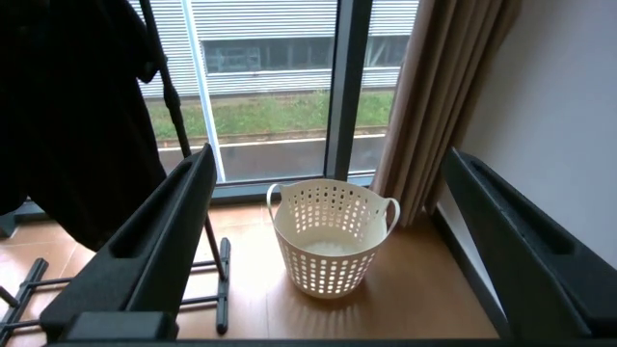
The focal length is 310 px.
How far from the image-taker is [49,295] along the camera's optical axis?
1142mm

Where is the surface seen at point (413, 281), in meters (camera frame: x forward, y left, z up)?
(1.209, -0.416, -0.421)

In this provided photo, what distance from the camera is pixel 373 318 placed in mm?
1093

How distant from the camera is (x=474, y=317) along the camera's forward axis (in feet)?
3.647

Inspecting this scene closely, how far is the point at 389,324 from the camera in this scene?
3.546 feet

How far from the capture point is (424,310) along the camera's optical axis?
3.675 feet

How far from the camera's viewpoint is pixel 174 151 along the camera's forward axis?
1.495m

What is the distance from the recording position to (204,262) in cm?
122.0

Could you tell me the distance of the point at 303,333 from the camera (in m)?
1.052

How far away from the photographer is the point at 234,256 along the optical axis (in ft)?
4.123
